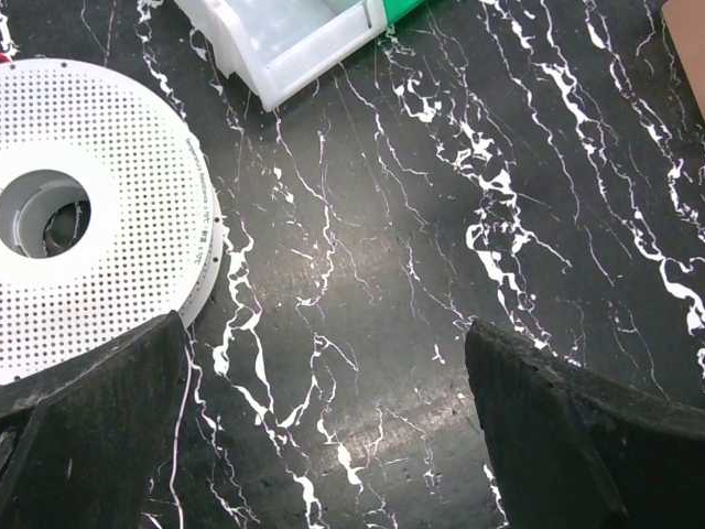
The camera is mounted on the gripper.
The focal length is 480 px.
range to the spool seen at x=123, y=165 from gripper tips (meters) ... 0.203
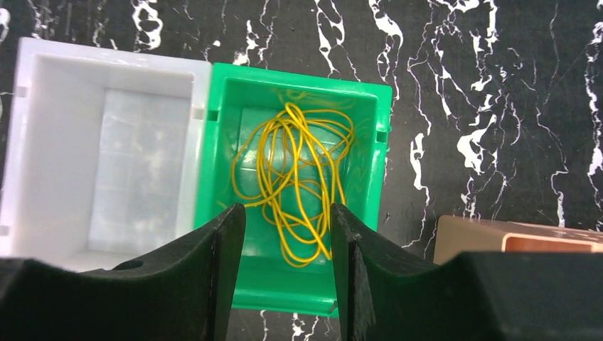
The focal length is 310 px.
range to the green bin seen at x=213, y=177 from gripper tips (meters) ... 0.072
